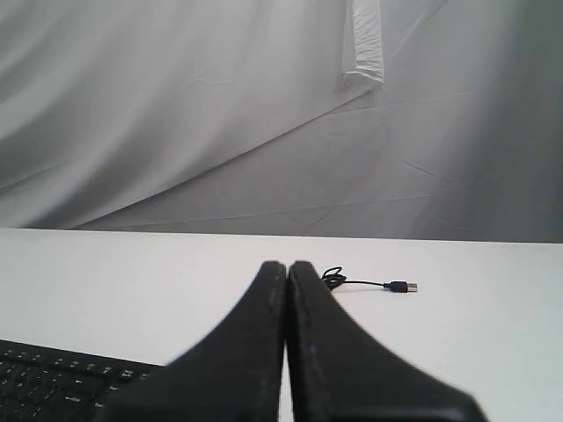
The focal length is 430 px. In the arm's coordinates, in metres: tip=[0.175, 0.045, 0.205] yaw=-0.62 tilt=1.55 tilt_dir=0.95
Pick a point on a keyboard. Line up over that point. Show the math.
Keyboard: pixel (47, 384)
Spot straight below the gripper: below the image
Gap right in the image ~ -0.230 m
Gap up in the image ~ 0.210 m
Image right, in the arm's axes = (cos(yaw), sin(yaw)) = (cos(-0.62), sin(-0.62)) = (0.814, -0.581)
Image up, in the arm's axes = (-sin(yaw), cos(yaw)) = (0.581, 0.814)
Move = gap right * image right + gap up * image up = -0.230 * (0.814, -0.581) + 0.210 * (0.581, 0.814) = (-0.065, 0.305) m
Goal = tip + move = (0.175, 0.045) + (-0.065, 0.305) = (0.110, 0.350) m
Length of the move = sqrt((-0.065)**2 + 0.305**2) = 0.312 m
Lined up already (within 0.02 m)? 0.312 >= 0.02, so no
